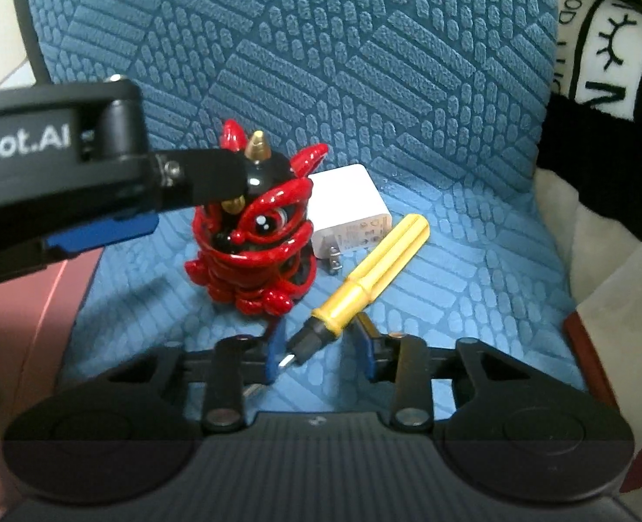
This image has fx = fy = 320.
Q: What's the depth of the red lion figurine at [254, 247] in this frame (inches)? Reply in plain English.
A: Its depth is about 5.8 inches.
Q: I'd like to know how much farther the spot at [516, 333] is than the spot at [467, 346] from where the camera is. Measure in inches. Reply in plain English.
A: The gap is 3.2 inches.
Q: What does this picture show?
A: A black robotic gripper reaches toward a yellow-handled screwdriver lying on a blue textured cloth beside a red figurine and a white plug.
Q: What's the camera's distance to the yellow screwdriver at [370, 273] (inches)? Reply in plain English.
A: Roughly 7.3 inches.
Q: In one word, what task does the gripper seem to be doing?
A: Grasping
Q: Which of the spot at [220, 391] and the spot at [520, 101] is at the front, depth-wise? Reply in plain English.
A: The spot at [220, 391] is closest.
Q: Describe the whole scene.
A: A black gripper with blue parts is positioned over a light blue, textured fabric surface. On the fabric are a glossy red figurine with horns, a white charger plug and a screwdriver with a yellow handle. Another black arm part with white lettering enters from the left, and patterned cloth is visible on the right.
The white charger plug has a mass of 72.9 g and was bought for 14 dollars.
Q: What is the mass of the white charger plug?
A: The white charger plug has a mass of 72.9 g.
